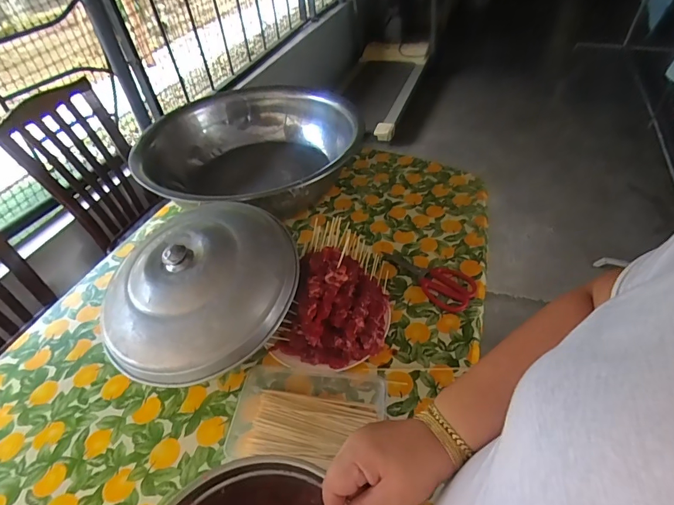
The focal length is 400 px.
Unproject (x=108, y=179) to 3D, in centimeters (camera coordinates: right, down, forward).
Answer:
(-86.9, -27.7, 152.8)

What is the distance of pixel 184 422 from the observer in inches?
26.63

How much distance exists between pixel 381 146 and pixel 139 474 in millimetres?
2524

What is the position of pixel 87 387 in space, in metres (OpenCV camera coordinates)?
(-0.456, 0.247, 0.736)

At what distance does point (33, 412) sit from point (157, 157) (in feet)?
2.148

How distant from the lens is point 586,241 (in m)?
2.002

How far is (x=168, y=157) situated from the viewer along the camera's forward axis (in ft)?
3.691

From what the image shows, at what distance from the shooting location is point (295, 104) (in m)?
1.289

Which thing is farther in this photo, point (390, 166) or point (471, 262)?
point (390, 166)

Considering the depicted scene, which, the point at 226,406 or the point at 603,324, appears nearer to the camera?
the point at 603,324

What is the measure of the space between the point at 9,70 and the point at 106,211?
20.59 inches

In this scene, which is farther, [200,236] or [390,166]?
[390,166]

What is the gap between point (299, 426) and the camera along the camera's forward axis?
2.099 ft

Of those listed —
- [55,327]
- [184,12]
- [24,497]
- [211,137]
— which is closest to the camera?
[24,497]

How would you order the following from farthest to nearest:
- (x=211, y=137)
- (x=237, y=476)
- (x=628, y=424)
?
(x=211, y=137), (x=237, y=476), (x=628, y=424)

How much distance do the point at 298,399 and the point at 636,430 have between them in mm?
556

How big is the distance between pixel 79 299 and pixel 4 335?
0.537m

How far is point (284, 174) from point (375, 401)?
2.507ft

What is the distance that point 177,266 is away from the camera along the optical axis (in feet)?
2.203

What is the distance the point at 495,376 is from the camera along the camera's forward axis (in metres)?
0.390

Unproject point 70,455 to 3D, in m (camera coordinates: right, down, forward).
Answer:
(-0.429, 0.327, 0.648)

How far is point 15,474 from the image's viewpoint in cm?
63.4

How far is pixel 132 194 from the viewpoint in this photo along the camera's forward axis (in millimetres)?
1594
